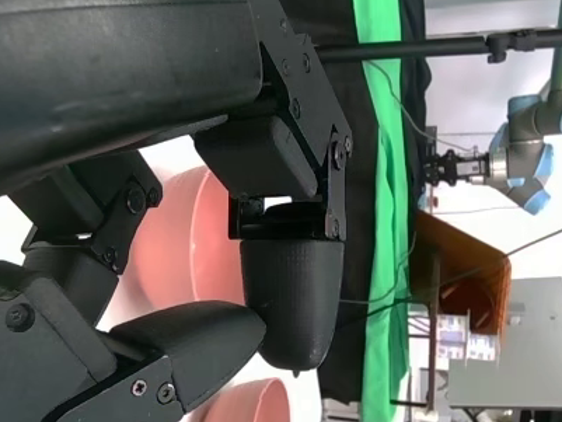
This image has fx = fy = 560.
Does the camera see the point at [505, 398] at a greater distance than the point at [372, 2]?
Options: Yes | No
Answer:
Yes
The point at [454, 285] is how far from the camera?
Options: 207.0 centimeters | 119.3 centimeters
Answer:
119.3 centimeters
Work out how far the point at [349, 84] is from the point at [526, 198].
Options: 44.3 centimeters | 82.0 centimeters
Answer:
82.0 centimeters
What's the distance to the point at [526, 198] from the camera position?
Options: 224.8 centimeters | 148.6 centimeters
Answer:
148.6 centimeters
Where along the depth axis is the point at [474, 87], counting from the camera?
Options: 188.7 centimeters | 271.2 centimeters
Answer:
188.7 centimeters
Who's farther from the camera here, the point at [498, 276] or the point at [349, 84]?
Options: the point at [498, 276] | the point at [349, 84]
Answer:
the point at [498, 276]
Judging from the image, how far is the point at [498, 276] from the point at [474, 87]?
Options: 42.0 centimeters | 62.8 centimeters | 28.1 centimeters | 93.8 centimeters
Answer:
93.8 centimeters
